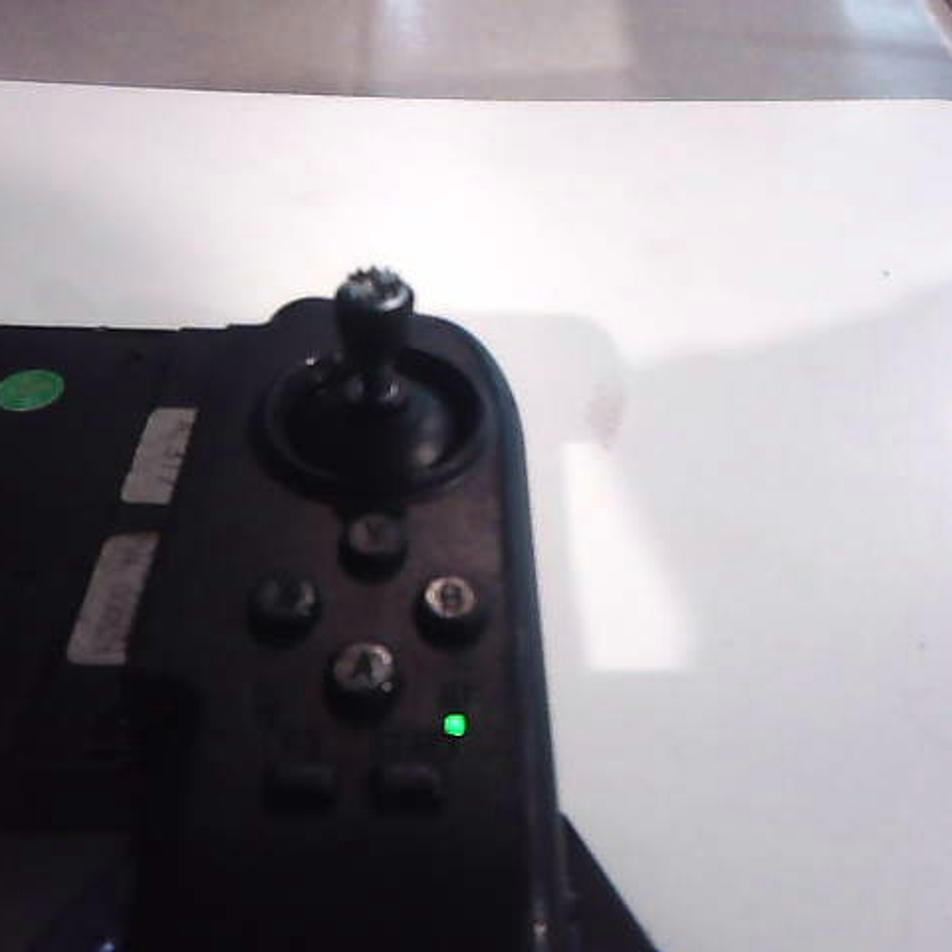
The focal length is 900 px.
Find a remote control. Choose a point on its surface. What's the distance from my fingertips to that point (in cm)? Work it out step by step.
Where the fingertips would meet: pixel (359, 824), depth ≈ 9.6 cm
Remote control: pixel (338, 689), depth ≈ 8.4 cm
Ahead = object depth − fingertip depth = 8.4 − 9.6 = -1.2 cm
Right of the fingertips ≈ -0.1 cm
Down from the fingertips ≈ -1.7 cm
Distance = √(ahead² + right² + down²) = √((-1.2)² + (-0.1)² + (-1.7)²) = 2.1 cm
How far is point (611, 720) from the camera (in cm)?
13.9
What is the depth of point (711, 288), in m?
0.199
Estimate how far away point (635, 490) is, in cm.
16.5
